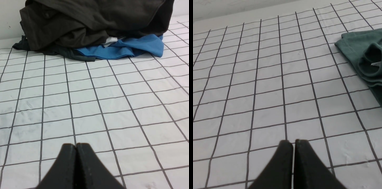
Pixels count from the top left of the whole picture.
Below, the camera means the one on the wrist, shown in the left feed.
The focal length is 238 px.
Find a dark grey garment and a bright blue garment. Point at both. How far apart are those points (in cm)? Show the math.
Dark grey garment: pixel (94, 21), depth ≈ 55.0 cm
Bright blue garment: pixel (123, 48), depth ≈ 52.8 cm
Offset in the image plane ≈ 9.2 cm
Depth offset = 55.0 − 52.8 = 2.2 cm
Distance = √(offset in the image plane² + depth offset²) = √(9.2² + 2.2²) = 9.5 cm
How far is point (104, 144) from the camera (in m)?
0.315
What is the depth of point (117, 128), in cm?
33.9
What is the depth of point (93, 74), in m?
0.483
